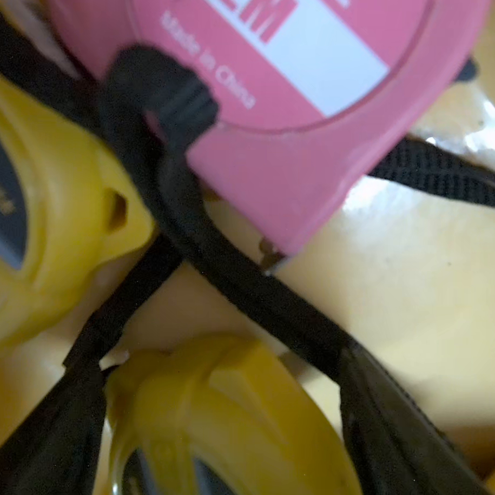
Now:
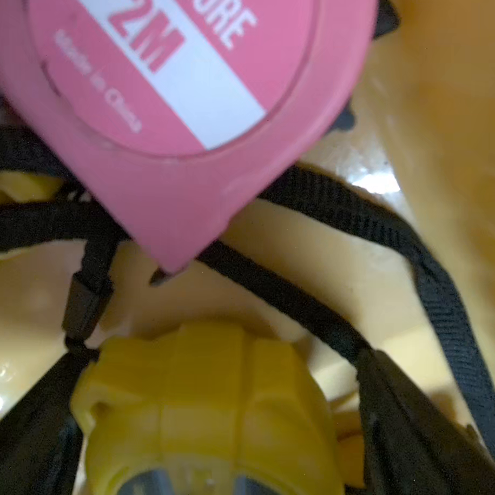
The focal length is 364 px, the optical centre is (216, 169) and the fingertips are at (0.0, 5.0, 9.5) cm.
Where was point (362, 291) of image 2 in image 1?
[462, 265]
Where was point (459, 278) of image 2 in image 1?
out of view
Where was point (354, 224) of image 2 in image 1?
[454, 188]
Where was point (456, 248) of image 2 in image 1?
out of view
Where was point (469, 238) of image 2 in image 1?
out of view
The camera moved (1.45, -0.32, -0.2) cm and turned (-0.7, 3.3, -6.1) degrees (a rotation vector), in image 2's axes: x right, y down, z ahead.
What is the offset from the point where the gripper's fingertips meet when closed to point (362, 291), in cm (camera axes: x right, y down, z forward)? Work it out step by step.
Match in image 1: (462, 265)
Lens distortion: small
With the camera's turn undone = (462, 265) rotated by (0.7, -3.3, 6.1) degrees = (421, 280)
Shift in x = 421 - 362 = 59 px
Pixels from centre = 421 - 216 = 205 px
Depth = (focal length * move right - pixels from centre * move ahead) / shift = (364 * 1.45 - 205 * (-0.2)) / 59 = (527.8 - (-41)) / 59 = 568.8 / 59 = 9.6 cm
Right of the camera ≈ 3.9 cm
Down from the camera ≈ 3.0 cm
Offset = (right, down, depth) - fingertips = (3.9, 3.0, 9.6) - (0.0, 5.0, 9.5) = (3.9, -2.0, 0.1) cm
Between the fingers? maybe
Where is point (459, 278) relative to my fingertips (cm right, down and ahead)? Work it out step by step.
Match in image 1: out of view, so can't triangulate
Estimated depth ≈ 8.7 cm
Right of the camera = (x - centre x) * depth / focal length = (459 - 216) * 8.7 / 364 = 5.8 cm
Down from the camera = (y - centre y) * depth / focal length = (278 - 169) * 8.7 / 364 = 2.6 cm
Offset = (right, down, depth) - fingertips = (5.8, 2.6, 8.7) - (0.0, 5.0, 9.5) = (5.8, -2.4, -0.8) cm
Between the fingers? no
